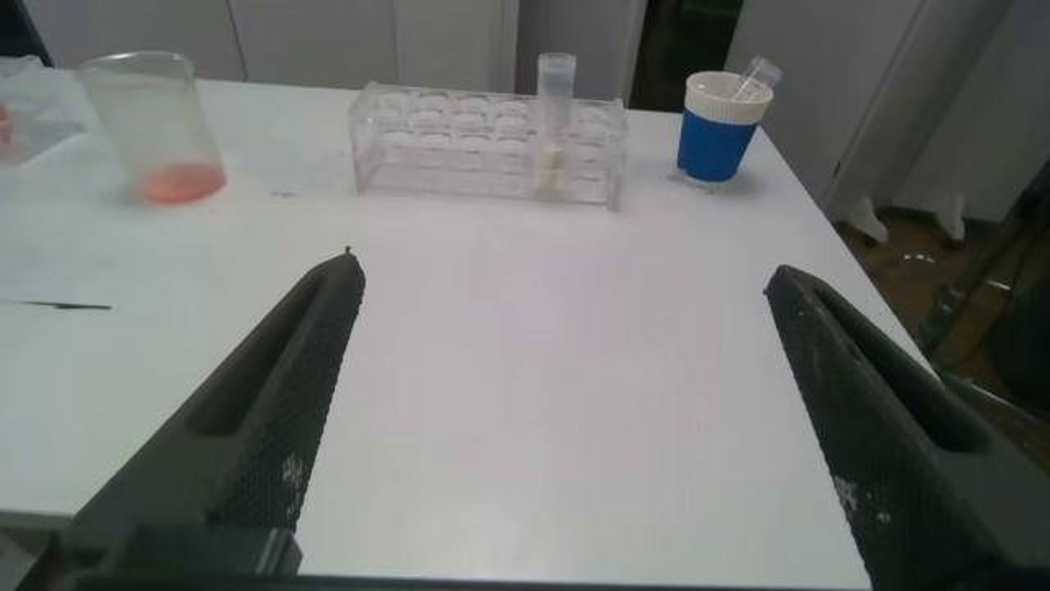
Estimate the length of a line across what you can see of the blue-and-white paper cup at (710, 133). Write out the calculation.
True size ≈ 10.5 cm
Endpoints: (693, 178), (735, 74)
Size in the image = sqrt((735 - 693)^2 + (178 - 74)^2) = 112 px
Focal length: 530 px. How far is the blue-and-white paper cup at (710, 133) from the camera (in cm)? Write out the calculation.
Depth = focal length * true size / size in the image = 530 * 10.5 / 112 = 49.7 cm
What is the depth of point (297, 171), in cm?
50.9
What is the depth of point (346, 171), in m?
0.513
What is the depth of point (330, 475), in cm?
27.9
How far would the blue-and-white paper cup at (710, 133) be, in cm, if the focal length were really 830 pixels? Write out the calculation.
Depth = focal length * true size / size in the image = 830 * 10.5 / 112 = 77.8 cm
